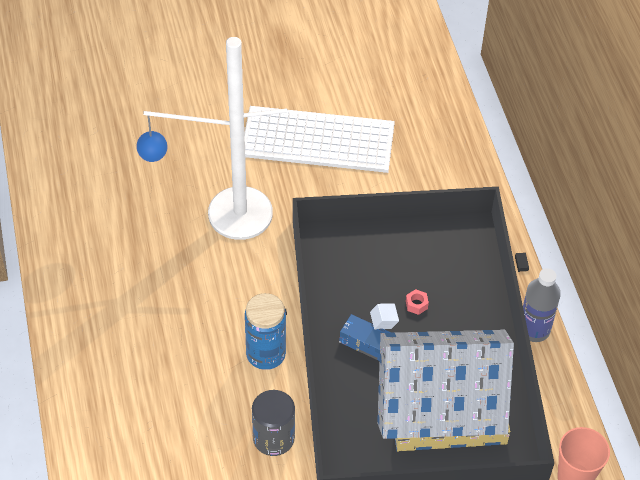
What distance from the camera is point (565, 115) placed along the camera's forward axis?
3.406 meters

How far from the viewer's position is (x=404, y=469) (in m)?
2.541

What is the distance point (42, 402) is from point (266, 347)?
0.414m

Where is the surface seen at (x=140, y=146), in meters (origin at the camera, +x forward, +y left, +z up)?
(2.659, 0.327, 0.170)

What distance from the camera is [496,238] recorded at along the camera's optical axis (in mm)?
2841

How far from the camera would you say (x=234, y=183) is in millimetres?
2772

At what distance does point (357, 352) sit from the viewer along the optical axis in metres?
2.680

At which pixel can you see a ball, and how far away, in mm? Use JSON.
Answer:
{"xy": [151, 146], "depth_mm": 2652}

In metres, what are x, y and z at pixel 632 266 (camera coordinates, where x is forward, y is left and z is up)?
(3.147, -0.674, -0.057)

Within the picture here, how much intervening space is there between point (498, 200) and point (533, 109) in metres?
0.887

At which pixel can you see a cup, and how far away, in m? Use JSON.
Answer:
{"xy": [582, 454], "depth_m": 2.530}

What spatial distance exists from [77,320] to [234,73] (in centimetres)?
56.6

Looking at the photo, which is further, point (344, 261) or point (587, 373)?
point (587, 373)

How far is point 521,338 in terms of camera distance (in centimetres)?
265.7

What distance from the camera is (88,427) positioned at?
2.581m

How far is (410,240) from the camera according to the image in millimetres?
2834

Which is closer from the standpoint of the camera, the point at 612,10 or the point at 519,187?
the point at 612,10

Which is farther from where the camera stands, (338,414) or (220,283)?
(220,283)

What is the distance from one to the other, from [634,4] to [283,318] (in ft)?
3.179
